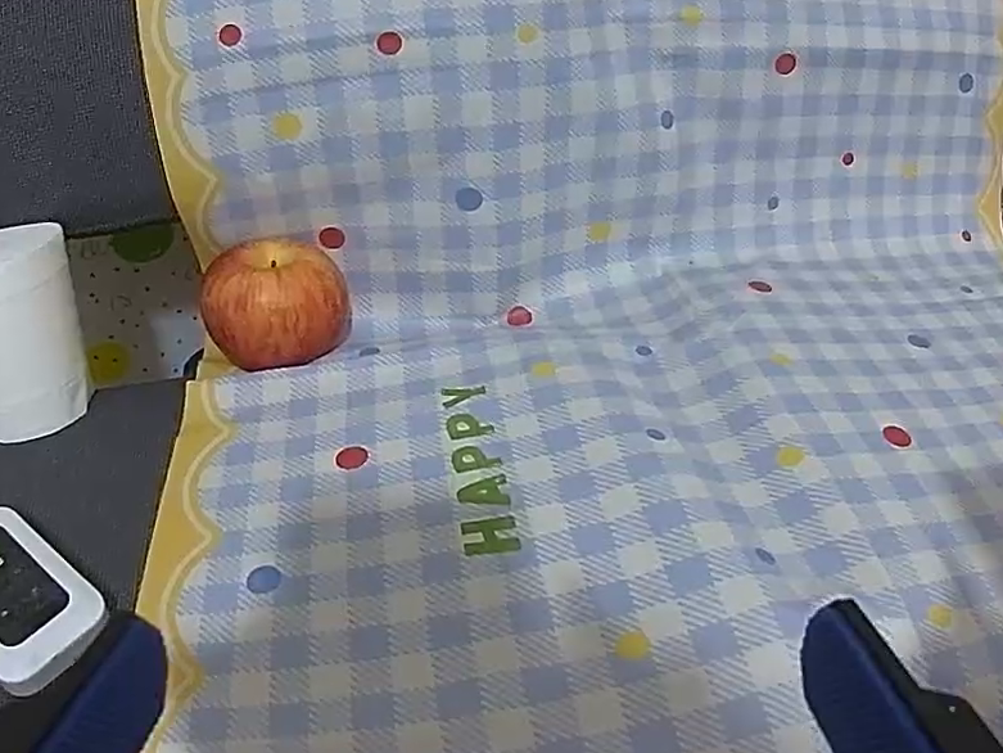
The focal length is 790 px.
**Question:** If you cut the picture in two and binned the half with the white paper roll, which half, right or left, did you bin?
**Answer:** left

**Question:** Dragging the white paper roll to the right in the image: toward the centre or away from the centre?
**Answer:** toward the centre

**Question:** Does the red apple lie within pixel columns 0 to width / 2?
**Answer:** yes

**Question:** To find the red apple in a copy of this photo rotated 180 degrees, should you look on the left or right?
**Answer:** right

